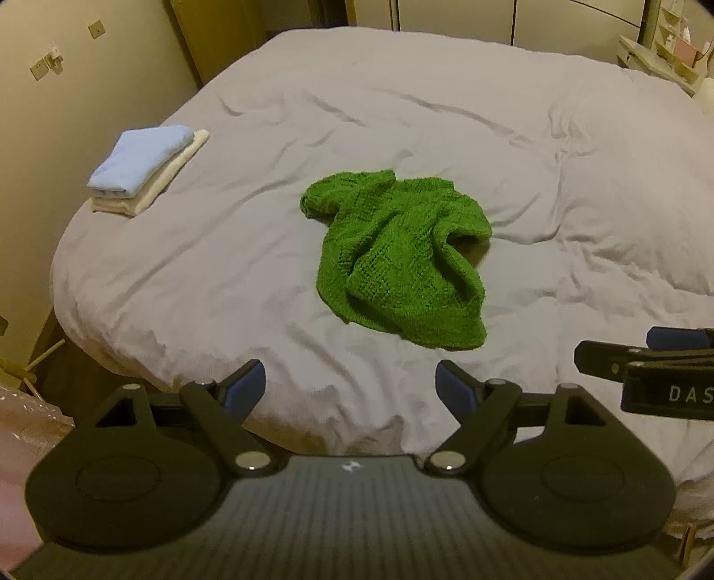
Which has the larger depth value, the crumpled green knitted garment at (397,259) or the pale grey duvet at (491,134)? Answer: the pale grey duvet
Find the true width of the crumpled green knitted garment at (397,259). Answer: 23.6 centimetres
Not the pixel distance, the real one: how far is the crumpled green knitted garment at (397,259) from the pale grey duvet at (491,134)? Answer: 43.7 centimetres
